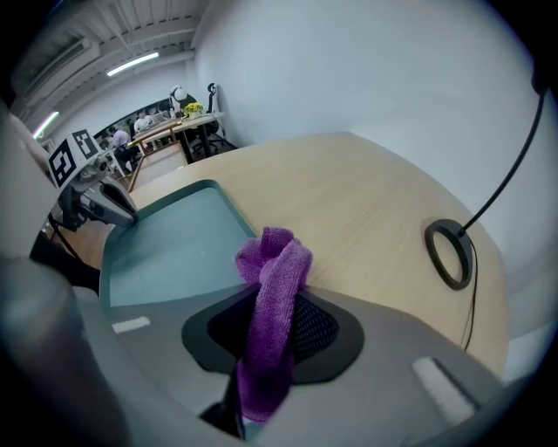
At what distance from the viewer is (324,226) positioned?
178 millimetres

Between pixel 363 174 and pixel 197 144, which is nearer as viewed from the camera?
pixel 363 174

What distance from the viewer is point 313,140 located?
401 millimetres

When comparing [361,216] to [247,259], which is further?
[361,216]

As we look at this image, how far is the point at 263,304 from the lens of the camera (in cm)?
8.4

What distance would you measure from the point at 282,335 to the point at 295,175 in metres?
0.250

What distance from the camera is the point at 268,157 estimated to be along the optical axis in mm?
305

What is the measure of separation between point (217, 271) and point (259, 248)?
6.4 centimetres

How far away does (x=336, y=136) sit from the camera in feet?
1.512

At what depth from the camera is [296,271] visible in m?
0.094

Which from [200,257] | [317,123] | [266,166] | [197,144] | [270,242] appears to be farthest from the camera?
[197,144]

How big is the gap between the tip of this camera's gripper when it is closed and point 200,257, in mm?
95

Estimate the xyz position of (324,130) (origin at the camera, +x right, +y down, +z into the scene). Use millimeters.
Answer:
(295, -570, 711)

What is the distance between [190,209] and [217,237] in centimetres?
8.2

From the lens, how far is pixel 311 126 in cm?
77.1

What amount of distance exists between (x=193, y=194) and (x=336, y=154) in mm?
369

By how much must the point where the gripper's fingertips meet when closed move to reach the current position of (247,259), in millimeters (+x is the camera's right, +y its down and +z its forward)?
(-21, -17, 9)

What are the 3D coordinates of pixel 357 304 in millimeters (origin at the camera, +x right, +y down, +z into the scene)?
(45, 47, 60)

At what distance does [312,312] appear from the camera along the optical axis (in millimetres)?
68

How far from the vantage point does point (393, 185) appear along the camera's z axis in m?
0.257

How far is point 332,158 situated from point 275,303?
1.157ft

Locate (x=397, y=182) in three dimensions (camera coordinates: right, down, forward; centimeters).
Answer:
(31.5, -10.2, 27.0)

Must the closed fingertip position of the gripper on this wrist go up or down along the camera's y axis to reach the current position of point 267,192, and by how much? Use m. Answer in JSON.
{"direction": "up", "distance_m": 0.101}

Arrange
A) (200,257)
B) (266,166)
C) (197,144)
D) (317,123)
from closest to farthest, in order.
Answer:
(200,257) → (266,166) → (317,123) → (197,144)

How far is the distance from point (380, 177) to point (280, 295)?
357 millimetres

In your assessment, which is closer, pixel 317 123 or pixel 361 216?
pixel 361 216

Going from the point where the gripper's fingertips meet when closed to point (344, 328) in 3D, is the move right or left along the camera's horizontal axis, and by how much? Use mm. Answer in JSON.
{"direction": "right", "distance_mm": 36}
